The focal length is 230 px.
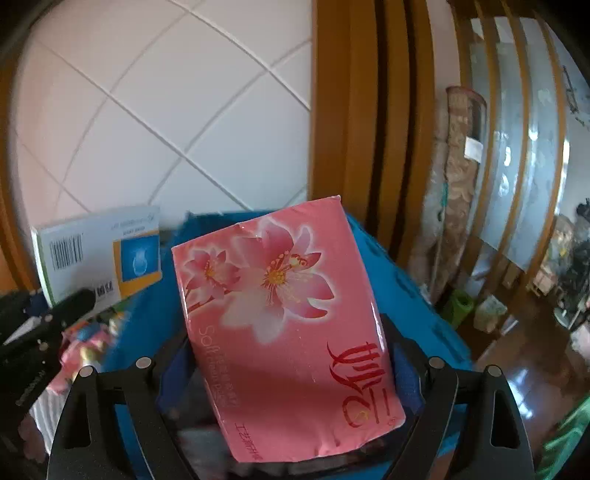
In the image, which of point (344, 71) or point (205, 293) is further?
point (344, 71)

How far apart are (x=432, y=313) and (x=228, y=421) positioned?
0.263 metres

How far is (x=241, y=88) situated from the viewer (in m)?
0.601

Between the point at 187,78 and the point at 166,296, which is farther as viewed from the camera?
the point at 187,78

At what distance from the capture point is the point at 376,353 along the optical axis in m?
0.083

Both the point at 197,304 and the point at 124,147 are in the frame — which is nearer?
the point at 197,304

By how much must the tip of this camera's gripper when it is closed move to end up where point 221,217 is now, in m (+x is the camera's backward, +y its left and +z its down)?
(-0.423, 0.177, -0.123)

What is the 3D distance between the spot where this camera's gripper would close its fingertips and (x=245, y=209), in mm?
735

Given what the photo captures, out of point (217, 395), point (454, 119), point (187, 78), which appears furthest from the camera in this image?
point (454, 119)

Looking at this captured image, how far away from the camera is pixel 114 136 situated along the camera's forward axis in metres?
0.549

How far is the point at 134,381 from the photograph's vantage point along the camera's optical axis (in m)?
0.055

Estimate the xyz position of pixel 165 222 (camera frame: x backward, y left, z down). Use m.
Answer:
(-0.759, 0.468, -0.108)

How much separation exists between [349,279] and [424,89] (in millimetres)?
899

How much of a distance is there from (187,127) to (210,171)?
183 millimetres

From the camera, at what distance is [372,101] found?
1.904 feet

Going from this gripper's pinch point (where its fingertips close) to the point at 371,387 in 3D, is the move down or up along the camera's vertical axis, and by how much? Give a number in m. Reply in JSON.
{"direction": "down", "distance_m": 0.020}

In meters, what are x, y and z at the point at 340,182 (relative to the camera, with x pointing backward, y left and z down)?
(-0.739, -0.169, -0.236)

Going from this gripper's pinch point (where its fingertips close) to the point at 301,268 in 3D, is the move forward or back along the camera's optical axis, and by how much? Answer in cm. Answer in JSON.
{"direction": "back", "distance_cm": 3.5}

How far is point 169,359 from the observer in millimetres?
72

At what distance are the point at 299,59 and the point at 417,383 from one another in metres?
0.880

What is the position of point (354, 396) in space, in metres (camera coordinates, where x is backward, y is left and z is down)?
(-0.077, -0.026, 0.059)

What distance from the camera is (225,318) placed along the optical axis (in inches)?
3.52

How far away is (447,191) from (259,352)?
1044 millimetres

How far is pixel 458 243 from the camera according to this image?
0.876m

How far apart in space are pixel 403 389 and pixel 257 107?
80.4cm

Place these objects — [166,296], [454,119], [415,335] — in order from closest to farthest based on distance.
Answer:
[415,335] → [166,296] → [454,119]

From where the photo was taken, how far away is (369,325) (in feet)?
0.284
